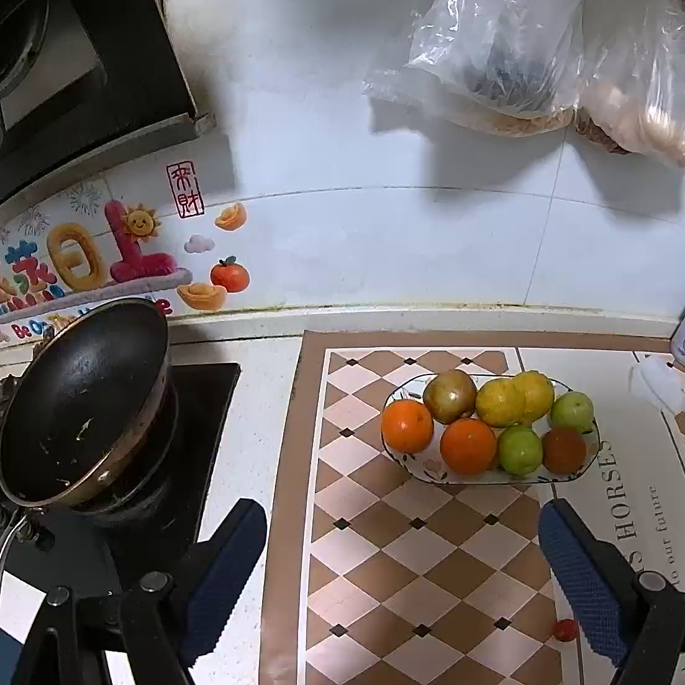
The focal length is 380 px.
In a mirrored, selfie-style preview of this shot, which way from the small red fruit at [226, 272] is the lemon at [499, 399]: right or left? Left.
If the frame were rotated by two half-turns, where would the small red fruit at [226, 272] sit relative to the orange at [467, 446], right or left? Left.
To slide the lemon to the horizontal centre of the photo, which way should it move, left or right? Left.
